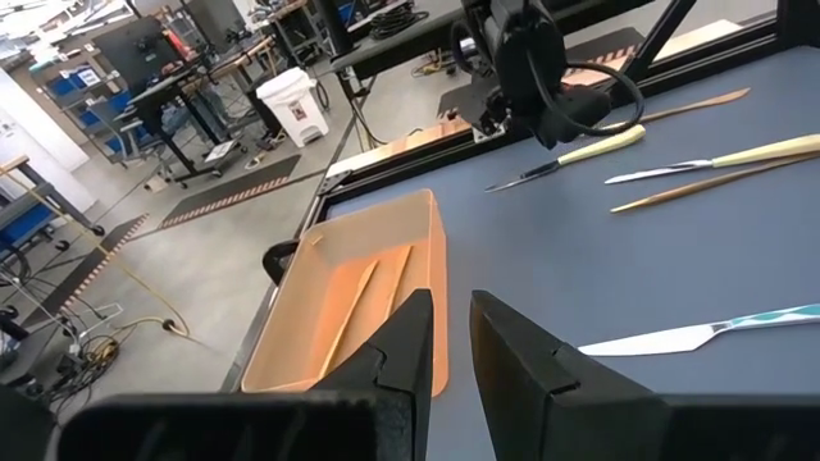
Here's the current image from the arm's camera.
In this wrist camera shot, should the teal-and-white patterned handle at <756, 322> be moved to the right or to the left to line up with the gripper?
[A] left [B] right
A
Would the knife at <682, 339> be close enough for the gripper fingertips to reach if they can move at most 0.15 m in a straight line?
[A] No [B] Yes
A
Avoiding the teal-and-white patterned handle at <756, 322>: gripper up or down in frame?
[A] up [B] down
A
